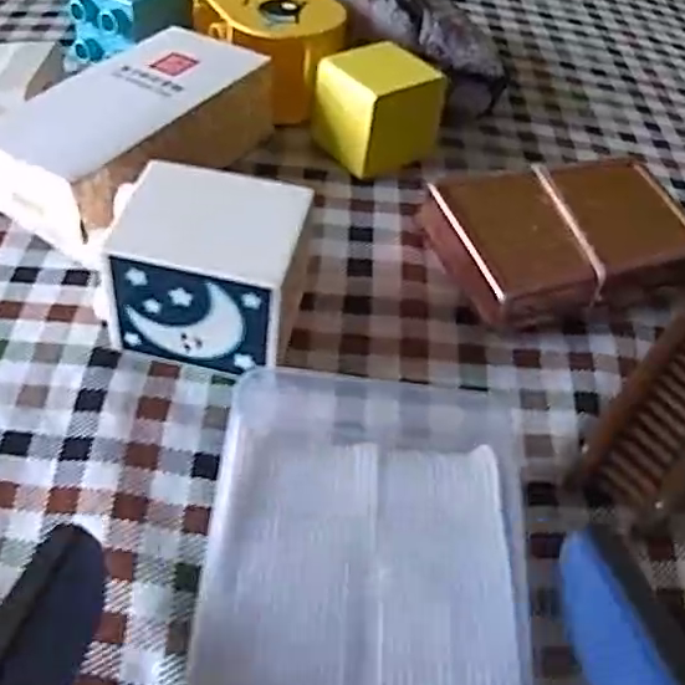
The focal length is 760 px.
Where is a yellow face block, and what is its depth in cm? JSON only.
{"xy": [269, 13], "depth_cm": 21.4}
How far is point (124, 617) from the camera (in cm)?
12.7
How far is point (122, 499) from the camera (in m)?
0.143
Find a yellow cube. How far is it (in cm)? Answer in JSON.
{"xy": [381, 102], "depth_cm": 19.9}
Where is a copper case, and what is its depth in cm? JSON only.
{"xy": [560, 236], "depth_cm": 18.5}
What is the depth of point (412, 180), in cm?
21.9
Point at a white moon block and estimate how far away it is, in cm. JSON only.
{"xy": [208, 264], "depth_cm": 14.5}
